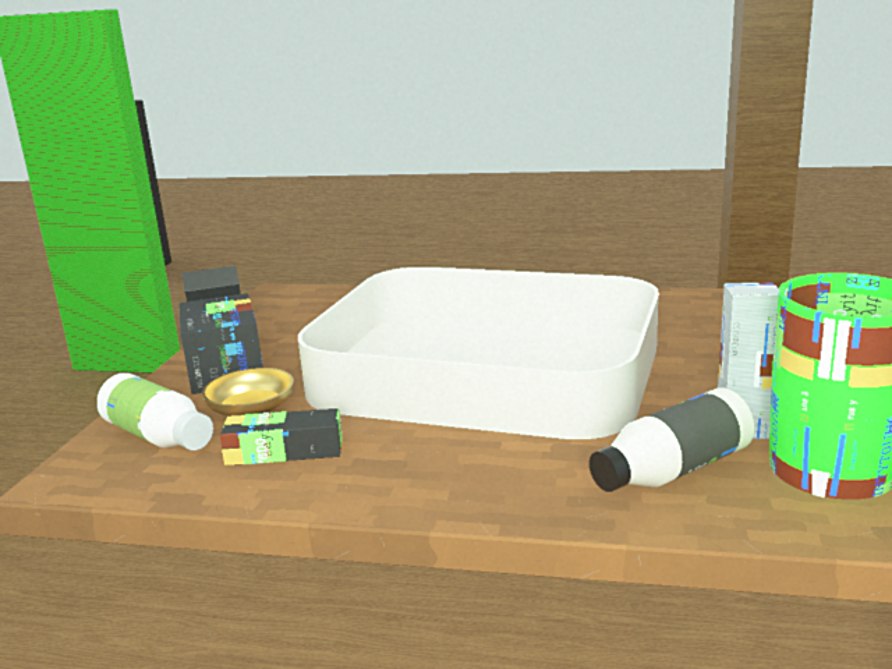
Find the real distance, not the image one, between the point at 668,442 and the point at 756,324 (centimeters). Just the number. 12.3
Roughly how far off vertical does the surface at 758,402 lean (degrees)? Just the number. 0
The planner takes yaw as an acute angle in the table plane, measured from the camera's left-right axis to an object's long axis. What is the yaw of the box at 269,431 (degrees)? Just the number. 3
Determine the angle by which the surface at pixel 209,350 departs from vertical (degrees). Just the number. 0
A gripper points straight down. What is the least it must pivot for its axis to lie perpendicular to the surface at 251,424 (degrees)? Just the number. 0
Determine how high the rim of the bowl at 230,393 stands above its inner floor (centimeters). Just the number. 1.7
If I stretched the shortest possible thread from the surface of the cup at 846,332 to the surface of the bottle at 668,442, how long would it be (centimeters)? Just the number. 1.1
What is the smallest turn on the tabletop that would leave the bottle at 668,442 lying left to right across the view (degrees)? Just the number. 33
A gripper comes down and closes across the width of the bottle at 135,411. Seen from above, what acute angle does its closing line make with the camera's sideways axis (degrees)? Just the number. 49
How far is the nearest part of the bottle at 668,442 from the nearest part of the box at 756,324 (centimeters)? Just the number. 0.7
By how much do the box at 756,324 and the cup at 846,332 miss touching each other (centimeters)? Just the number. 0.9
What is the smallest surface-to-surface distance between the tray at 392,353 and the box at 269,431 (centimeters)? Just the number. 4.0
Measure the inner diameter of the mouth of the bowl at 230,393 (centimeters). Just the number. 7.7
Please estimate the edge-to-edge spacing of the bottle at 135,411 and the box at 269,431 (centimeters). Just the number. 1.2
